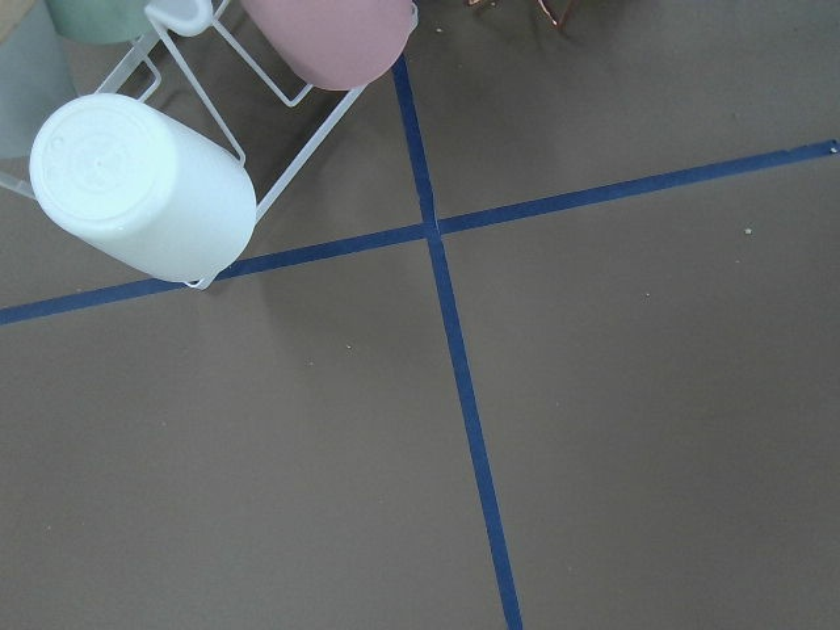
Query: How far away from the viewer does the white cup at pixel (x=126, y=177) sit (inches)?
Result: 9.1 inches
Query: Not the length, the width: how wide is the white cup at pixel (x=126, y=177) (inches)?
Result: 2.4 inches
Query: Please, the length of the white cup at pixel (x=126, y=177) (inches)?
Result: 3.8 inches
